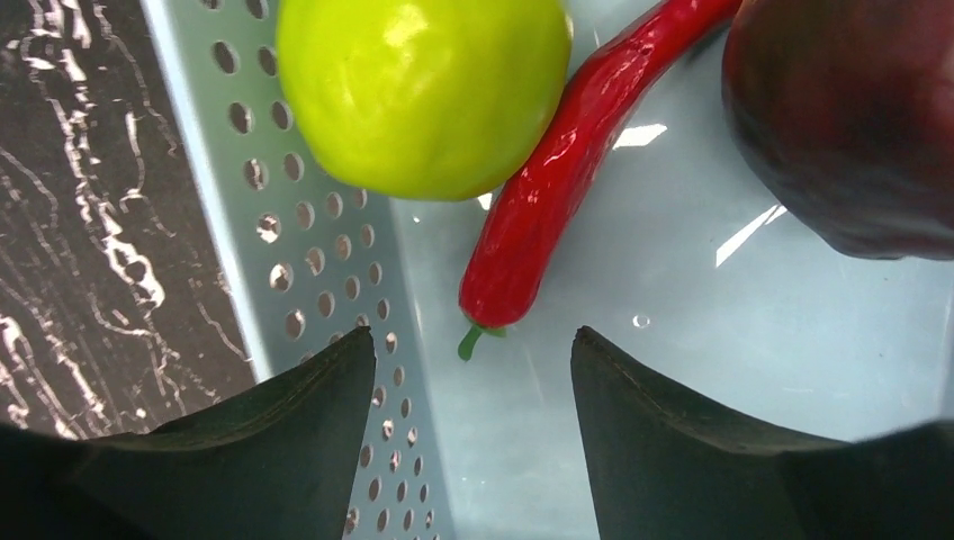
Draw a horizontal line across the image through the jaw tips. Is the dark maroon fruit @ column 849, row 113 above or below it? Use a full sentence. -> The dark maroon fruit @ column 849, row 113 appears above the jaw tips in the image.
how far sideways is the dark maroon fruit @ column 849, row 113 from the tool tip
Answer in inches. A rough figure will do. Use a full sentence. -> To line the gripper up with the dark maroon fruit @ column 849, row 113, it needs to move 3 inches right.
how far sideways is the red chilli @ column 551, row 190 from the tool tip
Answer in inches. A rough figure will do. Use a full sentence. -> To line the gripper up with the red chilli @ column 551, row 190, it needs to move 1 inch right.
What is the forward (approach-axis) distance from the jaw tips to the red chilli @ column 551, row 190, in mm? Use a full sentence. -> The remaining forward travel before the fingers are even with the red chilli @ column 551, row 190 is 35 millimeters.
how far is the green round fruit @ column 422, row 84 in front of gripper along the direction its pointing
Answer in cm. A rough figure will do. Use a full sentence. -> Projected onto the approach axis, the distance from the fingertips to the green round fruit @ column 422, row 84 comes to 2 centimeters.
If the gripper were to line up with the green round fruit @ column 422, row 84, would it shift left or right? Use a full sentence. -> From the hand's current position, the green round fruit @ column 422, row 84 is to the left.
